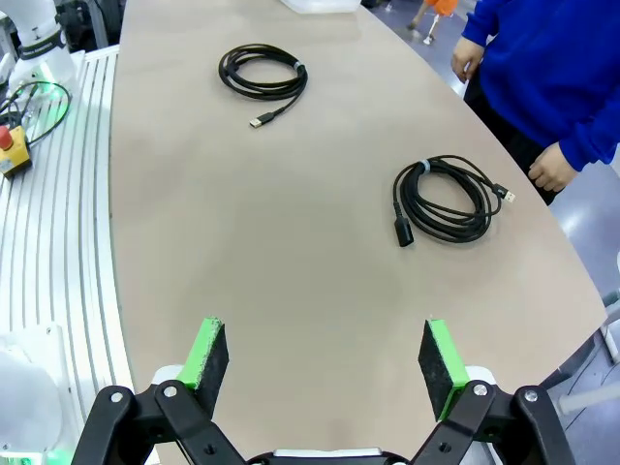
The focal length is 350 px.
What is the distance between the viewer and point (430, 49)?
259.9cm

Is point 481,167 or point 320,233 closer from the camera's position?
point 320,233

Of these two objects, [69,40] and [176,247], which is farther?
[69,40]

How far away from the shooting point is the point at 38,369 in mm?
355

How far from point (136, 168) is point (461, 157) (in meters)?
0.440

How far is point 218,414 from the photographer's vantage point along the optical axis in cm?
27.6

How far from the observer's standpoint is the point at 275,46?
1.929ft

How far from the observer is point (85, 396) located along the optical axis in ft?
1.228

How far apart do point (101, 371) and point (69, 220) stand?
0.900 feet

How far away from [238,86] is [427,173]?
31.5 cm

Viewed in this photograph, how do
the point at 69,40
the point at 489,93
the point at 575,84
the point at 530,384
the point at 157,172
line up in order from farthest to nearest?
the point at 69,40 → the point at 489,93 → the point at 575,84 → the point at 157,172 → the point at 530,384

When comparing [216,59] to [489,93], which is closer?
[216,59]

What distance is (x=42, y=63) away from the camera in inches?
23.19

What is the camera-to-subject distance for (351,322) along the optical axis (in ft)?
1.107

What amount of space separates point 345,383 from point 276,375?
6.4cm

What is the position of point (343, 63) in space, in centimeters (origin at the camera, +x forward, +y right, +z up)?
(58.1, 6.0, 32.2)

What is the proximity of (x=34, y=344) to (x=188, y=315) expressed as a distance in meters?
0.301

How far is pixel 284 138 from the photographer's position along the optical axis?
0.455 m

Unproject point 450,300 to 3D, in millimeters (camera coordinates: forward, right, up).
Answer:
(363, 156, -67)

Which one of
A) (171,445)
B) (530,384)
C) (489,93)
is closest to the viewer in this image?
(171,445)

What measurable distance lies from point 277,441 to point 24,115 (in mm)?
903

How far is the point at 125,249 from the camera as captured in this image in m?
0.343

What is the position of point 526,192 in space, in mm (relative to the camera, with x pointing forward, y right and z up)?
(477, 341, 76)
